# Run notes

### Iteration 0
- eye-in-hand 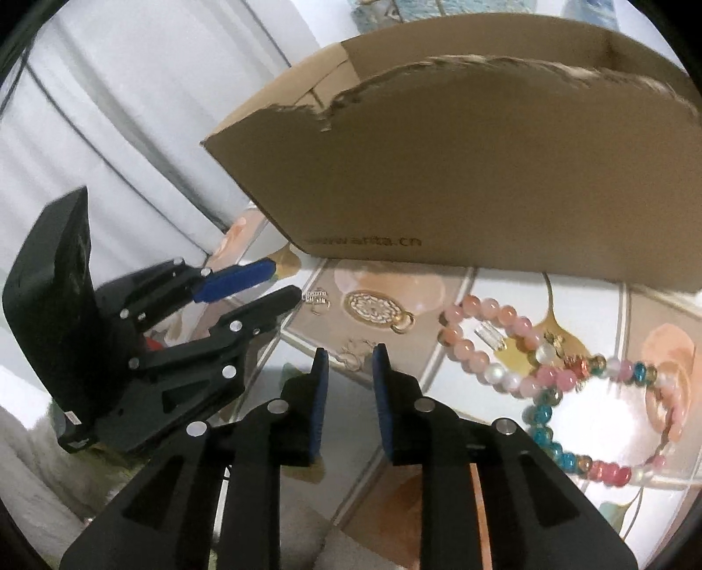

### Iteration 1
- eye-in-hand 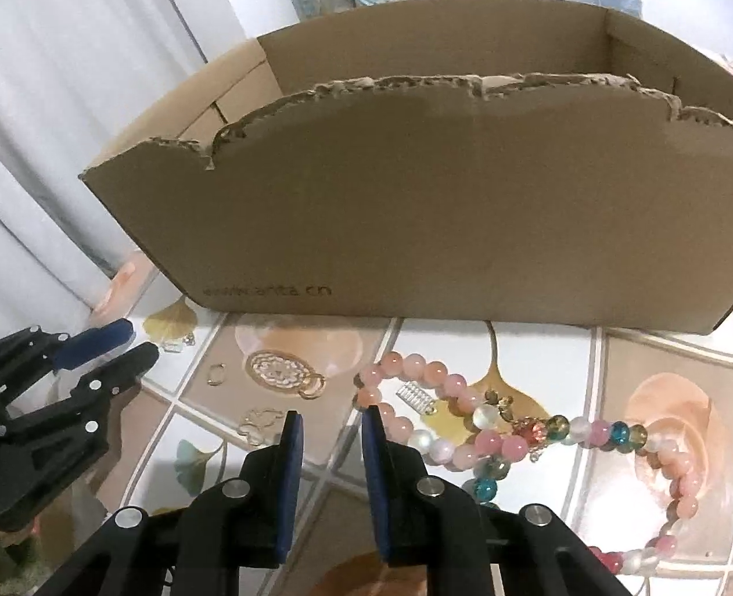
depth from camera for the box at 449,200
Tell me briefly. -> I'd say 10.3 centimeters.
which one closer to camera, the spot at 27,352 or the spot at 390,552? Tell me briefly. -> The spot at 390,552, by the look of it.
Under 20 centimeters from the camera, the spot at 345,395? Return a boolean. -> true
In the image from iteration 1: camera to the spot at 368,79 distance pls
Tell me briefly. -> Roughly 7.5 centimeters from the viewpoint.
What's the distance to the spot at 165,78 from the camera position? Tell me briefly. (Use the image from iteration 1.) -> That's 111.9 centimeters.
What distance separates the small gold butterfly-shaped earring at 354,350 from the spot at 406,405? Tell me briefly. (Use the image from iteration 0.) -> Around 7.5 centimeters.
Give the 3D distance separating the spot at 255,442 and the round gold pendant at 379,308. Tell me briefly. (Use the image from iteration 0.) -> My estimate is 11.2 centimeters.
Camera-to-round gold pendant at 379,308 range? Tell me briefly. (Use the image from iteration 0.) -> Somewhere near 16.1 centimeters.
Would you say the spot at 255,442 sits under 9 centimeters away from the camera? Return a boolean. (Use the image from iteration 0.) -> true
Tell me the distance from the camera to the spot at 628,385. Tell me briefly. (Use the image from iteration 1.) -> It's 11.8 centimeters away.
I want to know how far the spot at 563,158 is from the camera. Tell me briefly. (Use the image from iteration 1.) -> The depth is 8.1 centimeters.
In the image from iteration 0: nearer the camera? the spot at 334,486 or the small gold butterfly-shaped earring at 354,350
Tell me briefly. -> I'd say the spot at 334,486.
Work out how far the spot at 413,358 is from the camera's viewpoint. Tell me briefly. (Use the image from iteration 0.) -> About 13.6 centimeters from the camera.
